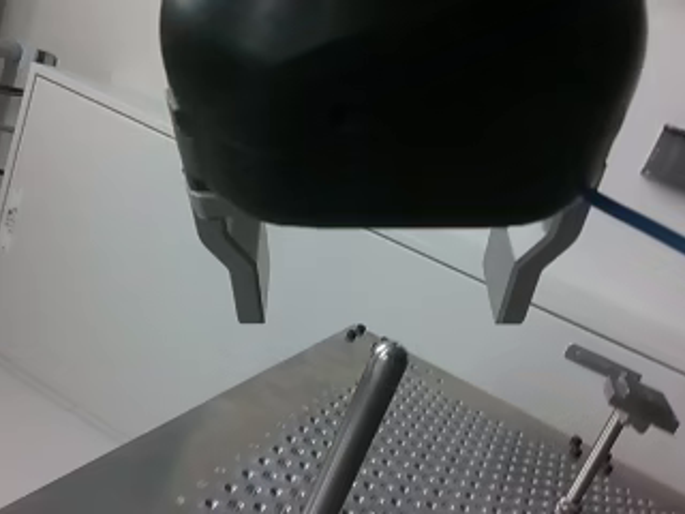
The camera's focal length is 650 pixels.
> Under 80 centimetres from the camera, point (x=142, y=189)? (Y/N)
N.
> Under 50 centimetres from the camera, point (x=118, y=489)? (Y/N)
Y.
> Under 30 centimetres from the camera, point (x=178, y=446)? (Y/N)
N.
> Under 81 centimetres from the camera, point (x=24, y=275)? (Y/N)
N.
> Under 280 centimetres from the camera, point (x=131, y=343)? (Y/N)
Y.
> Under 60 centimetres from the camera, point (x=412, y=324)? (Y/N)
N.
